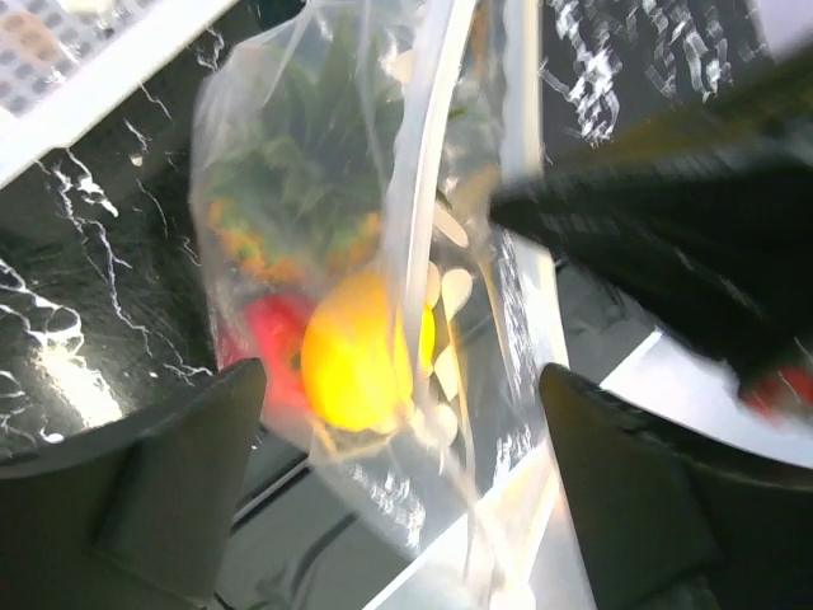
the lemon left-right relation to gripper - Left
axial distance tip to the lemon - 5.3 cm
